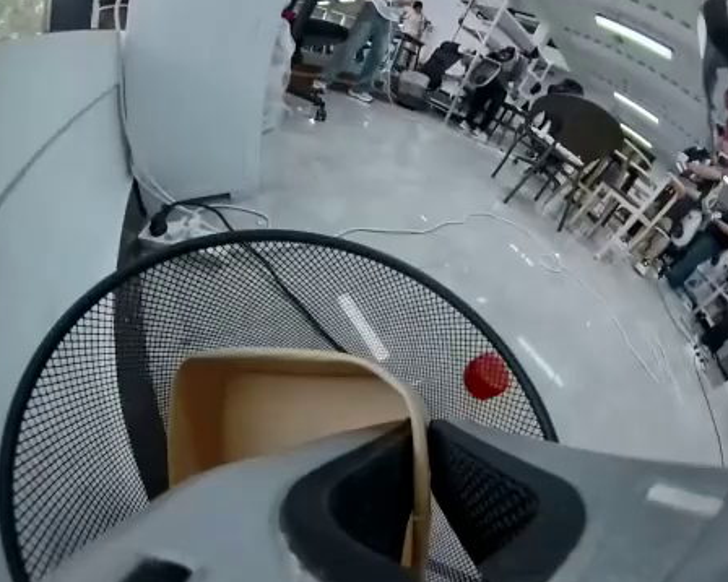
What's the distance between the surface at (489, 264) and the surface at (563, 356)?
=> 0.343 m
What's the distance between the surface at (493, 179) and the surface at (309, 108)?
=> 1.219 m
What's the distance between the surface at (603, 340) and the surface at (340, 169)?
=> 1.105 m
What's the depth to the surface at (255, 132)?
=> 0.510 m
